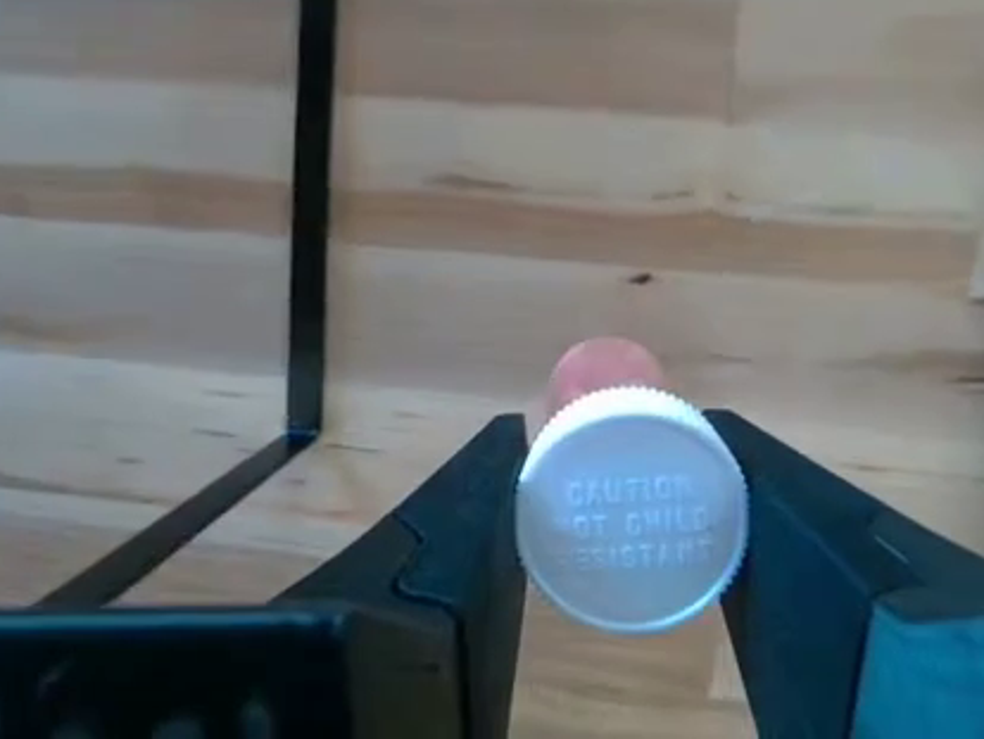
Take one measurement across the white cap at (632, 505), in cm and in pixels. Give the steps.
True size ~ 2.7 cm
Endpoints: (632, 388), (632, 630)
Size in the image = 630 - 388 = 242 px
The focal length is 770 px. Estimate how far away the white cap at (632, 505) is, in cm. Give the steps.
Distance = focal length * true size / size in the image = 770 * 2.7 / 242 = 8.6 cm
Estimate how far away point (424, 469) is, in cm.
25.0
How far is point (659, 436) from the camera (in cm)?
8.4
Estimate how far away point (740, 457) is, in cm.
8.8
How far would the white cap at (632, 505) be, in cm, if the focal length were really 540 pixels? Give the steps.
Distance = focal length * true size / size in the image = 540 * 2.7 / 242 = 6.0 cm
